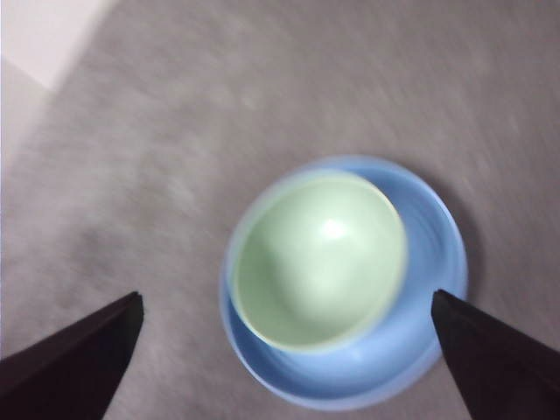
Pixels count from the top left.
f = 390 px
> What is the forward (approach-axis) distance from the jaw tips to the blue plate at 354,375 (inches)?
5 inches.
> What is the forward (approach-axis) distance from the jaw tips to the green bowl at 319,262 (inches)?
8 inches.
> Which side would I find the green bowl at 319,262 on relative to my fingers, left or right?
Right.
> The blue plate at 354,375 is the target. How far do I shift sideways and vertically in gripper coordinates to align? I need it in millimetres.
Right 51 millimetres, down 154 millimetres.
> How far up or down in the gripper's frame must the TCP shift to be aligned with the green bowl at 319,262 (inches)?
Down 4 inches.
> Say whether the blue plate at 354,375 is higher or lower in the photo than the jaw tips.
Lower.
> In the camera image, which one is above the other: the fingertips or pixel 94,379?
The fingertips.
